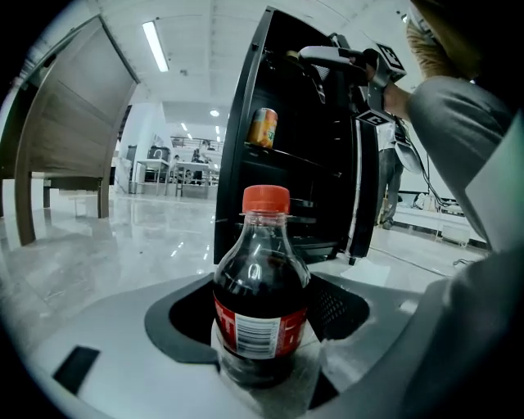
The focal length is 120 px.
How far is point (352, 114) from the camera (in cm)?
16.1
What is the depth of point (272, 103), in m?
0.353
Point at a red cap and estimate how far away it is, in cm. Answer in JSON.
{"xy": [266, 199], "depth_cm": 9.1}
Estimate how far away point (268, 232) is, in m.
0.093
